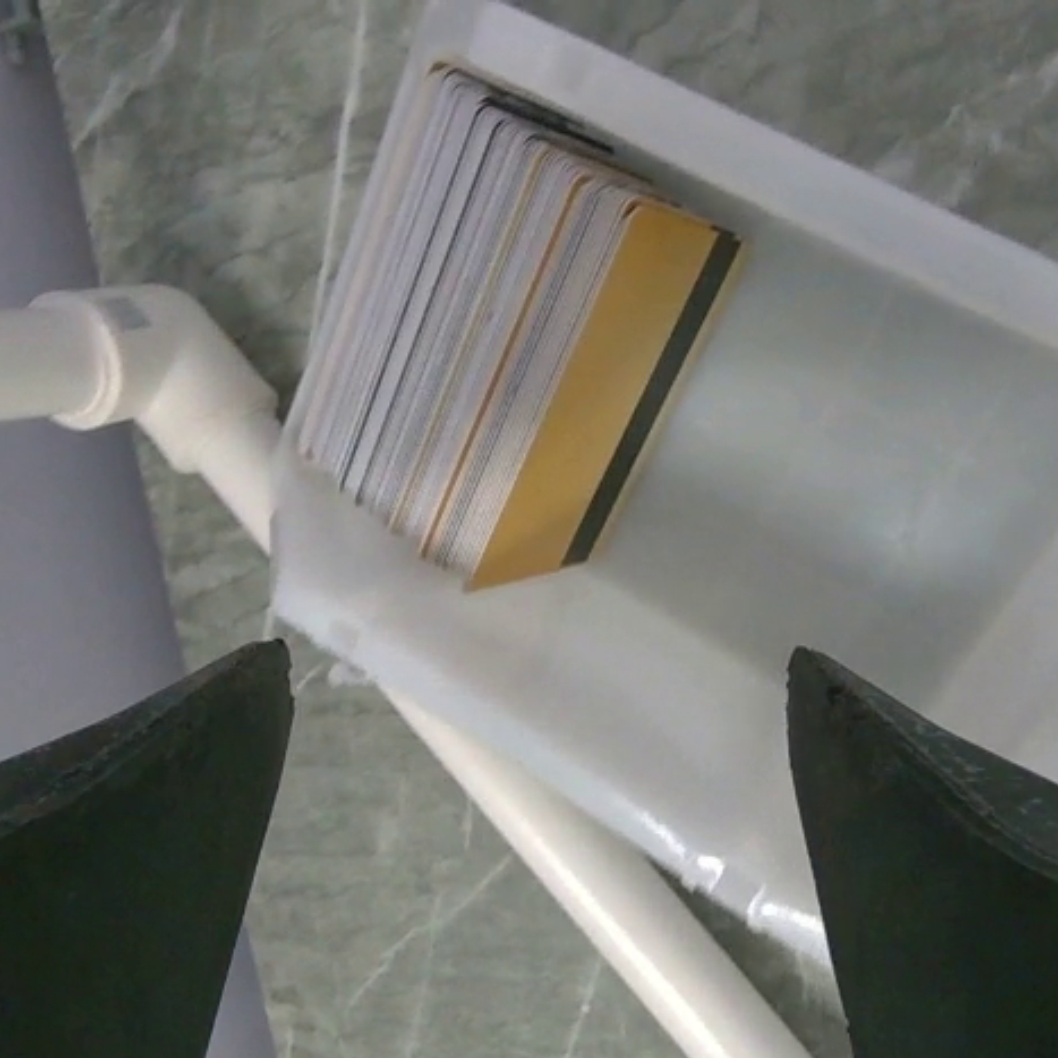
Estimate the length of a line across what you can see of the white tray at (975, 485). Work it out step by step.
Physical size ≈ 11.8 cm
Edges: (601, 818), (905, 196)
Size in the image = √((905 − 601)² + (818 − 196)²) = 692 px
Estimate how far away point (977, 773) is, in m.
0.094
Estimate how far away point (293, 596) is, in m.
0.197
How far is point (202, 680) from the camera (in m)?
0.122
